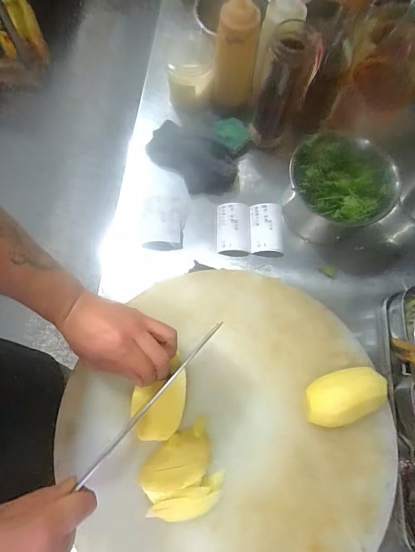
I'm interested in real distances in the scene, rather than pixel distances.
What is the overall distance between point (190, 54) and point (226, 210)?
293mm

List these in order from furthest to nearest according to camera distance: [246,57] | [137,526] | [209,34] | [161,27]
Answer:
[161,27] > [209,34] > [246,57] > [137,526]

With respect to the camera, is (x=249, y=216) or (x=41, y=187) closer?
(x=249, y=216)

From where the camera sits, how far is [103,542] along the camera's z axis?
37.2cm

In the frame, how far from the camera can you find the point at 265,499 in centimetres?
40.2

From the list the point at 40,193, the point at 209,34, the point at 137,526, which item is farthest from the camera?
the point at 40,193

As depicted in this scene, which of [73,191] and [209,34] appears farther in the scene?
[73,191]

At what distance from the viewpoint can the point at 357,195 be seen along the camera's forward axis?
0.493m

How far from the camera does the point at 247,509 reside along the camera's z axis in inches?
15.79

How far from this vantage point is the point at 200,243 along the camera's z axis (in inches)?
22.45

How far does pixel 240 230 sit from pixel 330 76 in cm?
26.2

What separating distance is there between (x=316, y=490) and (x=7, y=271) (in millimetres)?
427

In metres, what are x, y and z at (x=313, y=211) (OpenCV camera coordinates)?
(0.150, -0.092, 0.480)

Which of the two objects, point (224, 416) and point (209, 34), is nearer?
point (224, 416)

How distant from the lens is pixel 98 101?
1.763 m

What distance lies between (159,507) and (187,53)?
687 mm

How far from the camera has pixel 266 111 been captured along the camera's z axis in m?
0.543

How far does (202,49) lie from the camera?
565 millimetres

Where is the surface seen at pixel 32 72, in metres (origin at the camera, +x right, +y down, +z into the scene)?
(-0.878, -1.024, 1.709)

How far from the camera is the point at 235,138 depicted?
56.0 centimetres

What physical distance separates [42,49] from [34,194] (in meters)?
0.866

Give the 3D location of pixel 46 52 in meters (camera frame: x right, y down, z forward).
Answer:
(-0.822, -1.148, 1.741)

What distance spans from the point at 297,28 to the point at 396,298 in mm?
384
